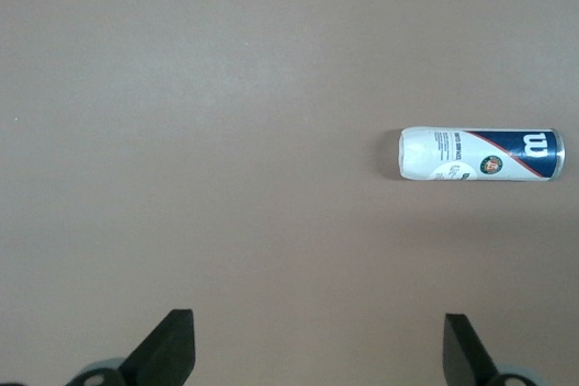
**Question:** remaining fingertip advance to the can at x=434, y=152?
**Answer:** I'd say 16.1 in.

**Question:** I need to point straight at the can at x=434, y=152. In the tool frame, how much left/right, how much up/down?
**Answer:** It's 5.0 in to the right and 2.3 in up.

